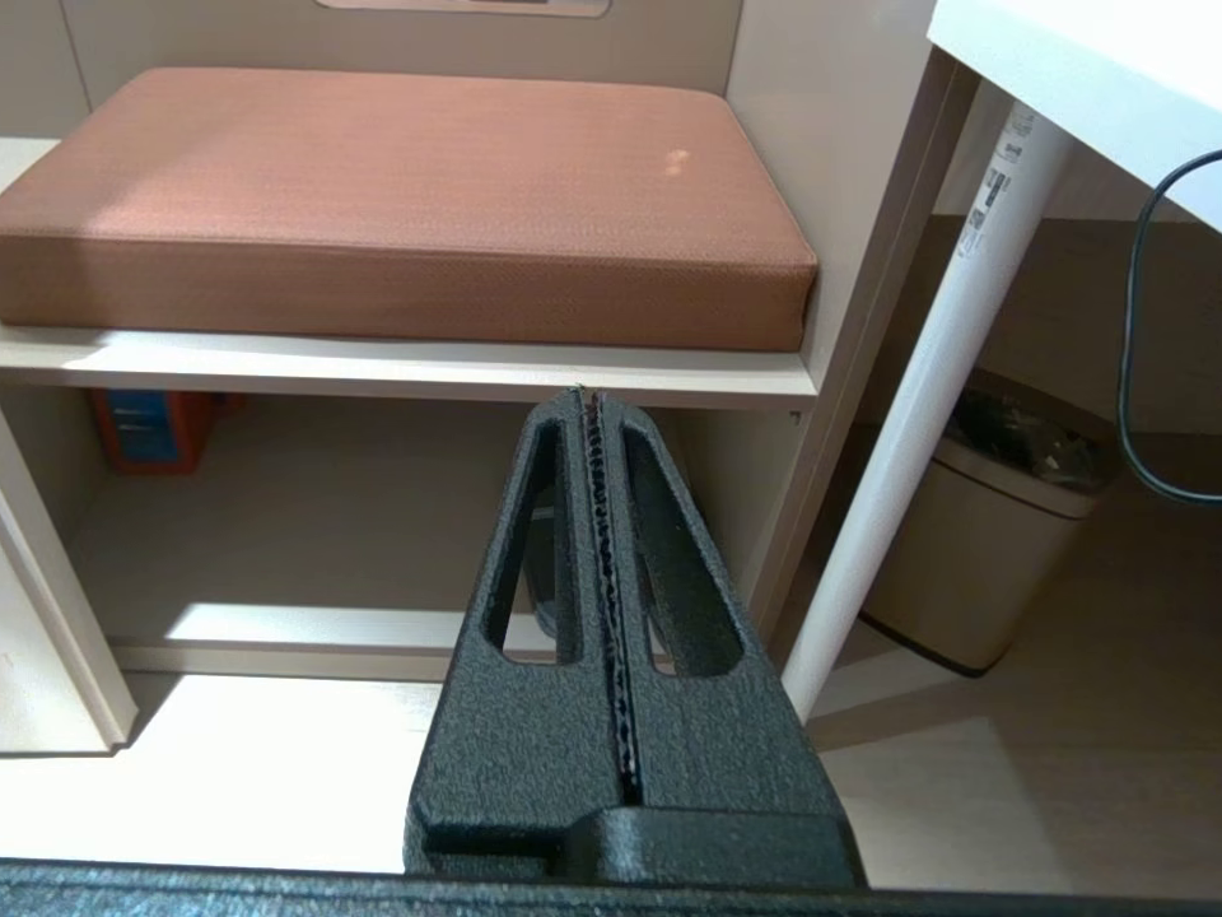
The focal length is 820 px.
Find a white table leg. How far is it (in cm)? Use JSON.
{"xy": [928, 395], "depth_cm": 57.4}
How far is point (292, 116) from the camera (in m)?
0.854
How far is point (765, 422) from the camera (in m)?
0.798
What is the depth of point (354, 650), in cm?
93.5
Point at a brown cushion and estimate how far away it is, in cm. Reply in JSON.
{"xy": [401, 192], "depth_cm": 72.4}
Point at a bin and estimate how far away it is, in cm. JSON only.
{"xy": [975, 536], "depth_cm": 88.0}
